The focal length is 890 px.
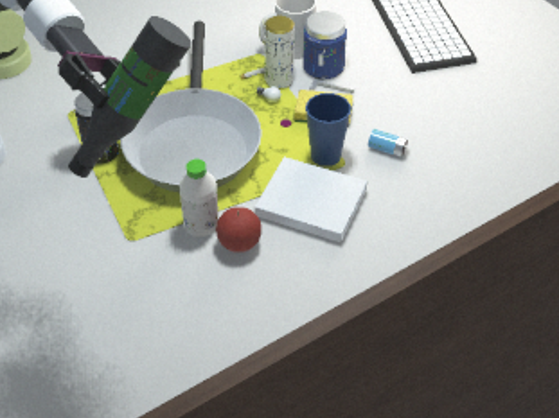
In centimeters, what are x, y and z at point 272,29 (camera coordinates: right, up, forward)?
(-1.3, 31.7, 156.0)

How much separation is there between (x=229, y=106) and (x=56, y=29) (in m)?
0.49

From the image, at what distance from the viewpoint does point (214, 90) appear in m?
1.58

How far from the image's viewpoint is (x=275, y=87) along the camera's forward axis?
164.9cm

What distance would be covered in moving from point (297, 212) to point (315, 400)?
1.675 ft

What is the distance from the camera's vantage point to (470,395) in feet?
4.01

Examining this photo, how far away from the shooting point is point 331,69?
1.66 m

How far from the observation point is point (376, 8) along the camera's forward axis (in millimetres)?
1825

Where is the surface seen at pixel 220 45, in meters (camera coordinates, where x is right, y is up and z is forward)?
(-0.118, 0.324, 1.749)

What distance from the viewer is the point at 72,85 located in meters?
1.08

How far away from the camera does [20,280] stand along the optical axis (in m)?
1.36

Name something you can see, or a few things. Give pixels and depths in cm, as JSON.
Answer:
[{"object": "pan", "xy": [193, 131], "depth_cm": 157.2}, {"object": "jar", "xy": [324, 45], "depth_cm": 161.3}, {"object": "keyboard", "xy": [416, 17], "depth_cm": 178.3}, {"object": "can", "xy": [279, 51], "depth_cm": 158.6}]

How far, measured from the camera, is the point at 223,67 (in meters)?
1.70
